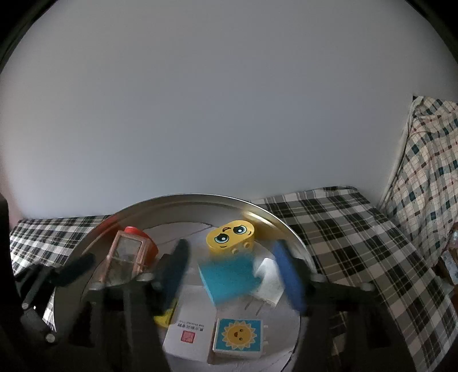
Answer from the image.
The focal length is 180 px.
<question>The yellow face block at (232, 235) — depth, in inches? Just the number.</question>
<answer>7.9</answer>
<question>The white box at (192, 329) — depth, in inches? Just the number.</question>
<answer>4.3</answer>
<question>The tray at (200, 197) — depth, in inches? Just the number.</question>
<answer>9.2</answer>
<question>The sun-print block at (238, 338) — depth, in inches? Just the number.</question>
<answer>3.8</answer>
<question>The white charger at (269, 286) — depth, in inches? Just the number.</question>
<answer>5.8</answer>
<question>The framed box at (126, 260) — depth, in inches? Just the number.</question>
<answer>5.2</answer>
